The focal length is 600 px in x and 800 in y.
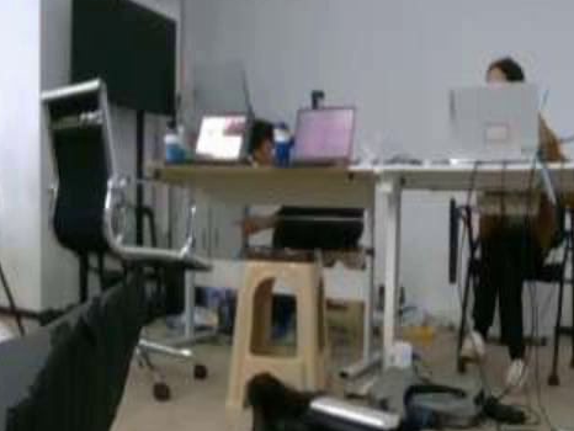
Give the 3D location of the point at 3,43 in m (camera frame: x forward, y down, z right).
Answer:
(4.146, -0.814, -1.798)

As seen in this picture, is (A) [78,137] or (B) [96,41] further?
(B) [96,41]

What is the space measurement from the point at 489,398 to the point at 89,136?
1.694 metres

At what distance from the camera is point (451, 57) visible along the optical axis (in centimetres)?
448.1

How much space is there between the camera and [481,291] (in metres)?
2.880

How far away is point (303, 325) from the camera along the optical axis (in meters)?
2.248

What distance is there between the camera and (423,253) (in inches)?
178.97

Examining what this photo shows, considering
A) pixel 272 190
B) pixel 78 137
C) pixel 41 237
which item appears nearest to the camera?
pixel 78 137

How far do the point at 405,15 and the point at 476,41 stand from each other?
58.7 cm

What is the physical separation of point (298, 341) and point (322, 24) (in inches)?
127.18

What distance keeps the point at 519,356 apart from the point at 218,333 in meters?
1.785

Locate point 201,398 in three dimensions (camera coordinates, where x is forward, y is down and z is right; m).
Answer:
(2.363, 0.542, -0.325)

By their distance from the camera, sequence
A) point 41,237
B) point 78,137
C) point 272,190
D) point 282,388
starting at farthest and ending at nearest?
point 41,237 → point 272,190 → point 78,137 → point 282,388

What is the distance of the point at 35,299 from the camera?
3921 millimetres

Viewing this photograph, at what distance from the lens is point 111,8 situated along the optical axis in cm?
416.4

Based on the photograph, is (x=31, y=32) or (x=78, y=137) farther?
(x=31, y=32)

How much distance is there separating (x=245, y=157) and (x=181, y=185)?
1.166 ft

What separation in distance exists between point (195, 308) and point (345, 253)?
91.0 centimetres

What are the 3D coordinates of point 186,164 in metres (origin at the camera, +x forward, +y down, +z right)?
(3.222, -0.193, -0.502)

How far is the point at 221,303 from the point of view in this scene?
376.2 centimetres

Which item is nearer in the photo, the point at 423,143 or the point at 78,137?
the point at 78,137

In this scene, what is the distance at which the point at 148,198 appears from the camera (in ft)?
15.723

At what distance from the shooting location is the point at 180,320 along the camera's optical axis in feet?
11.927
